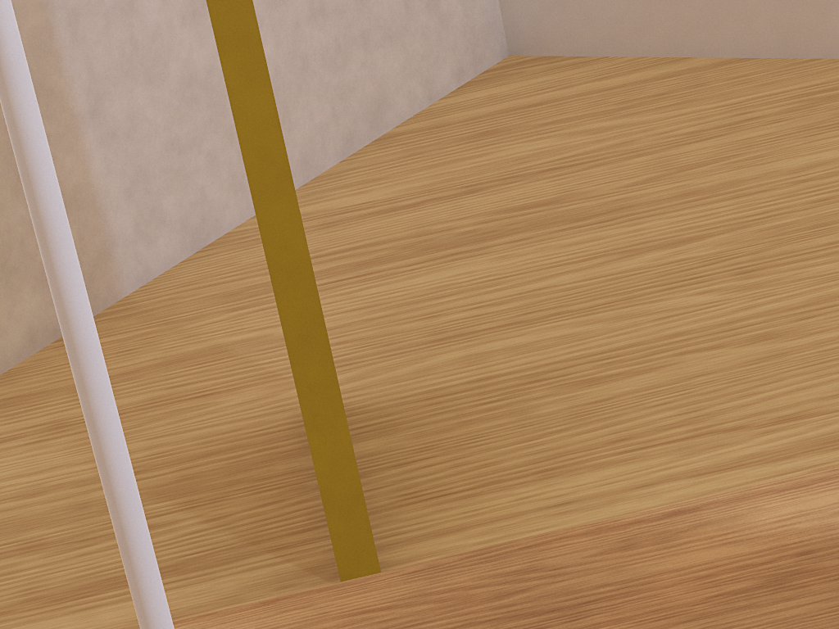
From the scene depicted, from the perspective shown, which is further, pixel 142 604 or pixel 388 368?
pixel 388 368

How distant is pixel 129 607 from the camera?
303.7cm

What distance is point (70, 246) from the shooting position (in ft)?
2.226

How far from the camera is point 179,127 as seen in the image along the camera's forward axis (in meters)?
4.085

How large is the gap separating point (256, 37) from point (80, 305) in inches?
81.87

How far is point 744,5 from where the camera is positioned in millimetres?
4474

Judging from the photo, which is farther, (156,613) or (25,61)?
(156,613)

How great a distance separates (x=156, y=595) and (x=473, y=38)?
159.11 inches

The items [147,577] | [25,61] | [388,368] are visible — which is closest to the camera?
[25,61]

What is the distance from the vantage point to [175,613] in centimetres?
299.8

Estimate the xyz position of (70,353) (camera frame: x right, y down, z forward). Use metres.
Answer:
(-0.092, 0.010, 0.688)

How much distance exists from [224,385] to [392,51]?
1091 mm

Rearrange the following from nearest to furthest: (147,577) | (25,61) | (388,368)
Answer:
(25,61) < (147,577) < (388,368)

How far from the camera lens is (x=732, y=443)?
123.11 inches

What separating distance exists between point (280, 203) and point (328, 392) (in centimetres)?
22.7

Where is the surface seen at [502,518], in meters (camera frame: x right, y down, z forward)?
(0.097, 0.238, 3.063)

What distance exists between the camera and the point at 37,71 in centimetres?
382.6

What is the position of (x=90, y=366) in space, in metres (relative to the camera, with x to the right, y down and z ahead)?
(-0.086, 0.014, 0.689)

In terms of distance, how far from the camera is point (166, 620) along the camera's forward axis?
719 mm

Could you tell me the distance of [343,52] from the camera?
440.8cm

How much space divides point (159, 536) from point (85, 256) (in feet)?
2.756

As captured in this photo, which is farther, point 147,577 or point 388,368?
point 388,368

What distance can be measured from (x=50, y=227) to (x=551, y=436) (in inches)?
101.88
